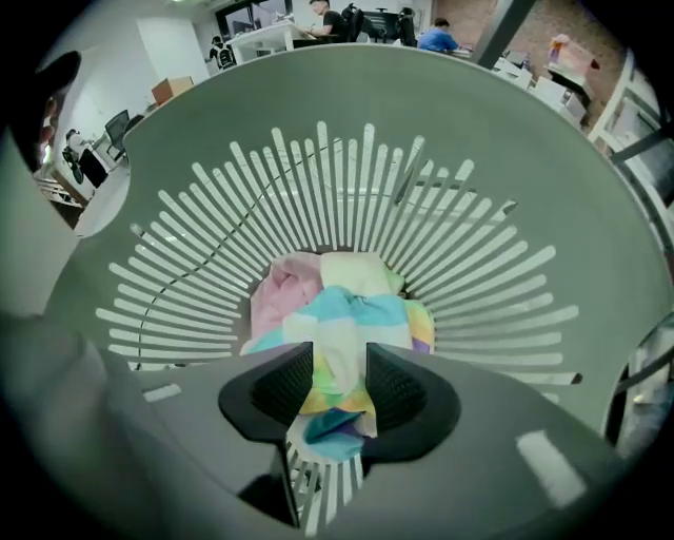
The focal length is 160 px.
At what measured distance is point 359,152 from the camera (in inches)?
4.38

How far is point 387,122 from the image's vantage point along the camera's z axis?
0.087 meters

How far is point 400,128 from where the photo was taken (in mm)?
86

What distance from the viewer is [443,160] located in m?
0.086

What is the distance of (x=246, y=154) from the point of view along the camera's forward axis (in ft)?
0.375

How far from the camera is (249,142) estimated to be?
0.107 metres

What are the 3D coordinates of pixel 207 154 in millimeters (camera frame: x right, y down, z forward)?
(-119, -101, 101)

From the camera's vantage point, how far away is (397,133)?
9.0cm

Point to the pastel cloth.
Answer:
(342, 327)

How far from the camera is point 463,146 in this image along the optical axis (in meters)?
0.071
